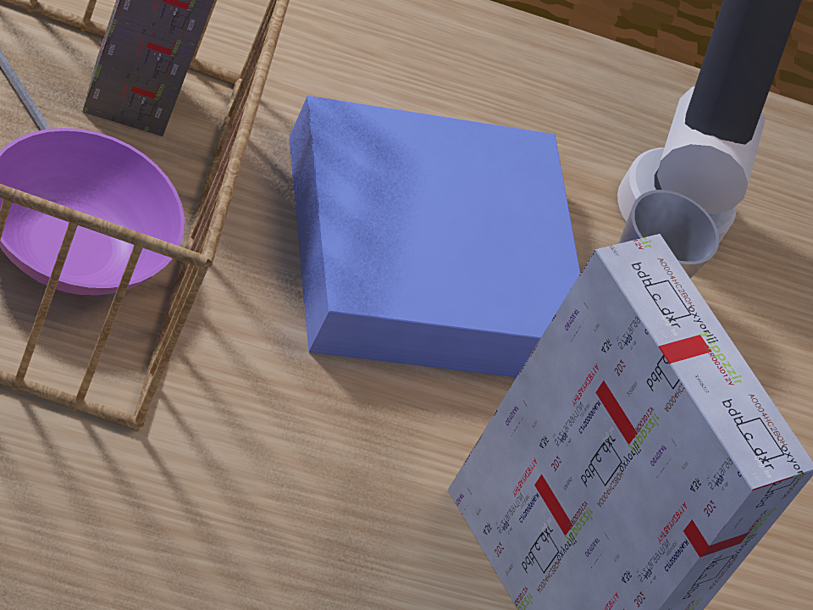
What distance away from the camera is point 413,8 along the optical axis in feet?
7.121

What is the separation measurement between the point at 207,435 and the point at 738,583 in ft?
1.440

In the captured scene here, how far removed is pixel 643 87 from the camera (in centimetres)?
220.8

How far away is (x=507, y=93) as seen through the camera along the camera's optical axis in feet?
7.028

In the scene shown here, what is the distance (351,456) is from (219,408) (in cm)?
10.8

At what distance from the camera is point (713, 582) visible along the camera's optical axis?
1.656 m

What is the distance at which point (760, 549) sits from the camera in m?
1.910

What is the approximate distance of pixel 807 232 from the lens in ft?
7.085

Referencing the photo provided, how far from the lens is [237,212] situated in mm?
1948

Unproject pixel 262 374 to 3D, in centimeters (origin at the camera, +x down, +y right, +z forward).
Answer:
(5.4, -11.3, 185.3)

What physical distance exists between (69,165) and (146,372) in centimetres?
19.3

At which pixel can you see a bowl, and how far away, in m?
(92, 189), 1.894 m

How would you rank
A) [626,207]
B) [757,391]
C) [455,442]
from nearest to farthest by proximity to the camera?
[757,391], [455,442], [626,207]

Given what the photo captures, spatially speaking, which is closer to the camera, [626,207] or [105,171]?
[105,171]

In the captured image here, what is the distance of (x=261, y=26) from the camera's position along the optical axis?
6.498ft

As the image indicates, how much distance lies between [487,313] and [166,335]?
274 mm

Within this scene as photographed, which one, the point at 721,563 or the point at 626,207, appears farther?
the point at 626,207

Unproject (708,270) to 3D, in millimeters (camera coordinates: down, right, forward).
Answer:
(-30, 265, 2087)
